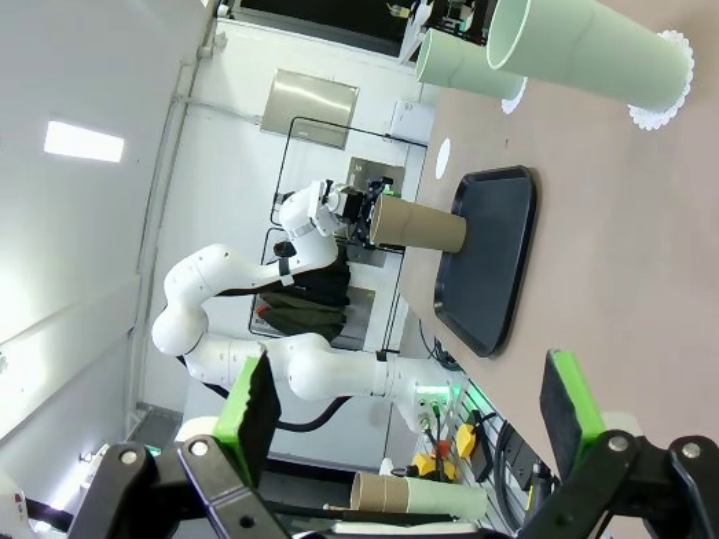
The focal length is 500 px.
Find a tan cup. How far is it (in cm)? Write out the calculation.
Pixel: (400, 223)
Edge pixels: (373, 218), (464, 228)
Size in the image = √((464 − 373)² + (228 − 218)²) = 92 px
Actual size ≈ 16.2 cm
Depth = focal length × actual size ÷ size in the image = 500 × 16.2 ÷ 92 = 88.0 cm
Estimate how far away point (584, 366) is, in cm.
43.5
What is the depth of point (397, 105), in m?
4.547
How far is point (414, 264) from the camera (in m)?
1.194
